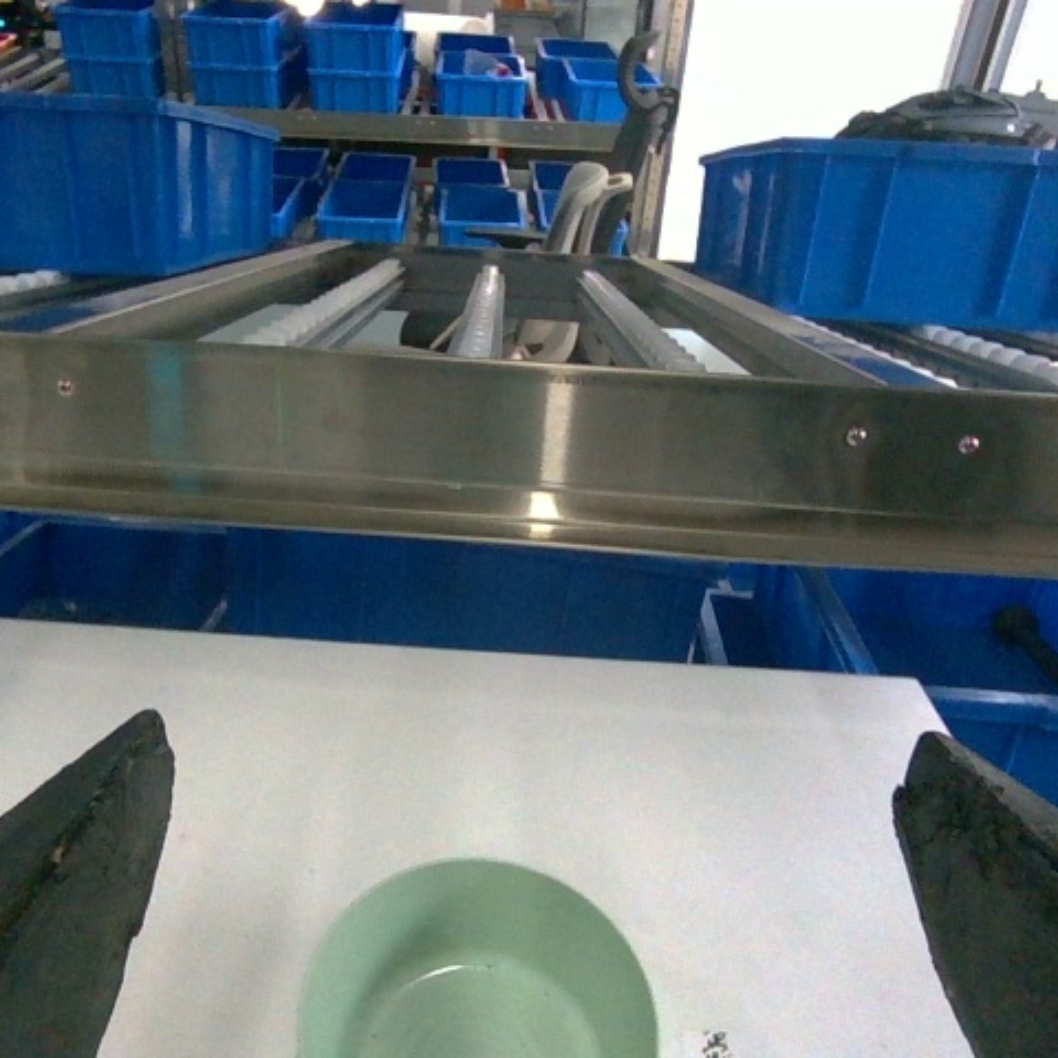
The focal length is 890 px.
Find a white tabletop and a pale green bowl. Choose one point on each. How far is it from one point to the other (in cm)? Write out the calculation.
White tabletop: at (400, 728), depth ~ 47.4 cm
Pale green bowl: at (481, 968), depth ~ 34.7 cm
Gap in the image plane ~ 8.0 cm
Depth gap = 47.4 - 34.7 = 12.7 cm
Total distance = sqrt(gap in the image plane**2 + depth gap**2) = sqrt(8.0**2 + 12.7**2) = 15.0 cm
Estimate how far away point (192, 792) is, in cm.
42.7
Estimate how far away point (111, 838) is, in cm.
8.4
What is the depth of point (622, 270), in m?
1.20
